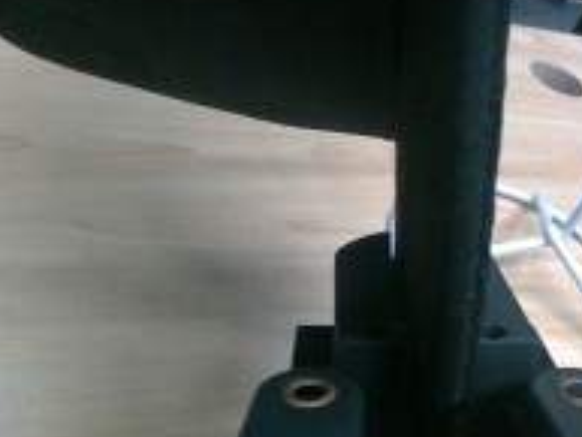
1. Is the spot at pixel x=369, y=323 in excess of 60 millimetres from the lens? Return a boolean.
True
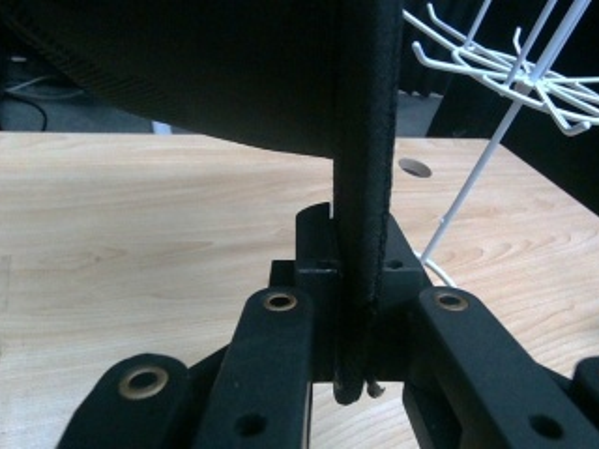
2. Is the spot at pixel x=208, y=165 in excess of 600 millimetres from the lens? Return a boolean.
False
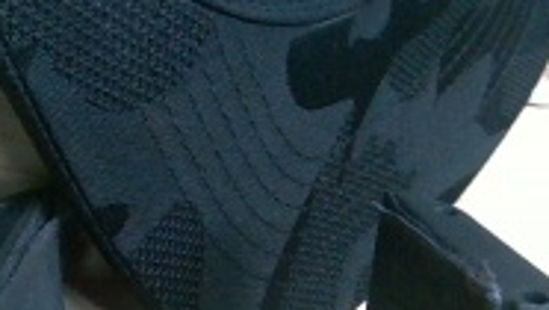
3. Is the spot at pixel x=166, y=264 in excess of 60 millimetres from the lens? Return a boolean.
True
